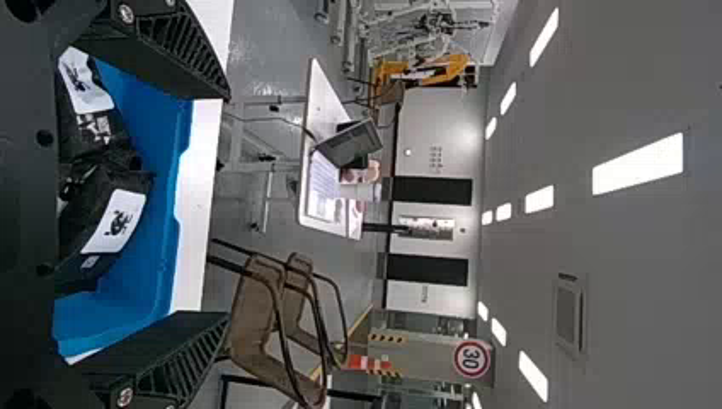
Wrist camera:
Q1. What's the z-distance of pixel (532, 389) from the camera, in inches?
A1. 204.2 in

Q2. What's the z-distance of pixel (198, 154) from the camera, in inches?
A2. 22.9 in

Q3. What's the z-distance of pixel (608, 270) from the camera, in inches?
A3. 130.1 in

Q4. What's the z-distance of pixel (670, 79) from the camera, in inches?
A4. 103.0 in

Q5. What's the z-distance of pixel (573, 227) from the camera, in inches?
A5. 164.0 in

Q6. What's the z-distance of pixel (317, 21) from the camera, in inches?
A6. 138.6 in

